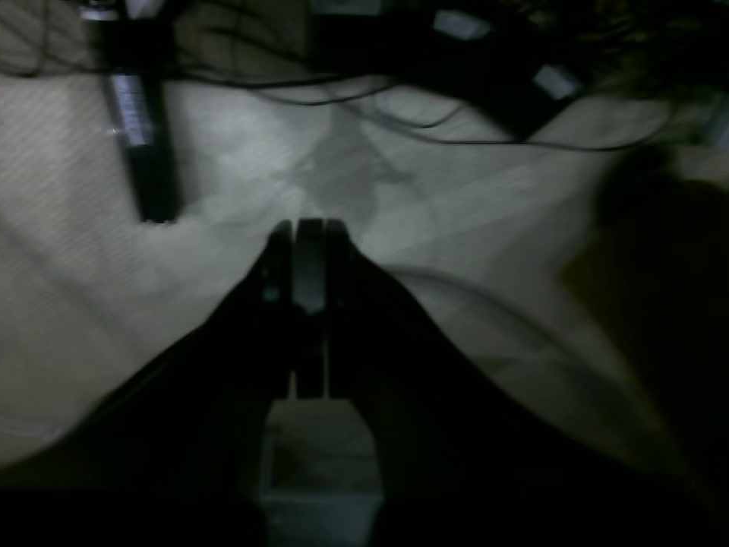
**Question:** The point at <94, 161> is how far from the camera?
**Answer:** 69.1 centimetres

**Question:** Tell me if the point at <429, 296> is nearer to the camera than 40 centimetres.
**Answer:** no

**Question:** Depth reading at the point at <168, 324>?
**Answer:** 92.7 centimetres

